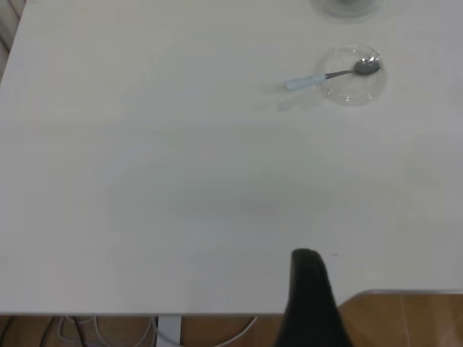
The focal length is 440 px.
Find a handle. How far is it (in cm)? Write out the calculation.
Location: (298, 83)
Endpoints: (285, 87), (325, 77)
Span in pixels = √((325 − 285)² + (87 − 77)²) = 41 px
Physical span ≈ 5.3 cm
Depth = focal length × physical span ÷ span in pixels = 440 × 5.3 ÷ 41 = 56.9 cm
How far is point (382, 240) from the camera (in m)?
0.475
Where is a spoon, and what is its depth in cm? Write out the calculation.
Location: (365, 66)
Endpoints: (285, 85), (379, 63)
Span in pixels = √((379 − 285)² + (85 − 63)²) = 97 px
Physical span ≈ 12.3 cm
Depth = focal length × physical span ÷ span in pixels = 440 × 12.3 ÷ 97 = 55.8 cm
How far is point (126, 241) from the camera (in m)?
0.485
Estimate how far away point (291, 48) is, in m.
0.592
